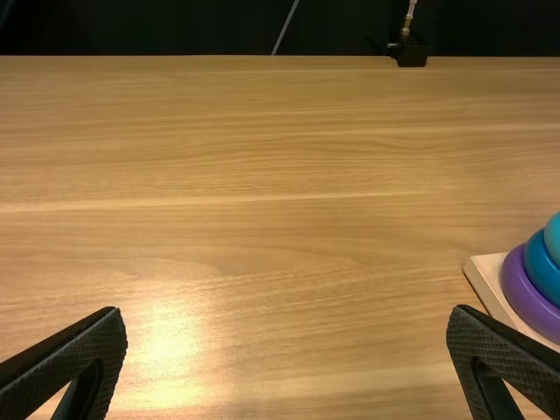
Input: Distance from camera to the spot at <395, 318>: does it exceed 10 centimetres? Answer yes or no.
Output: Yes.
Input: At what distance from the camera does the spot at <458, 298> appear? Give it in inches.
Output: 9.6 inches.
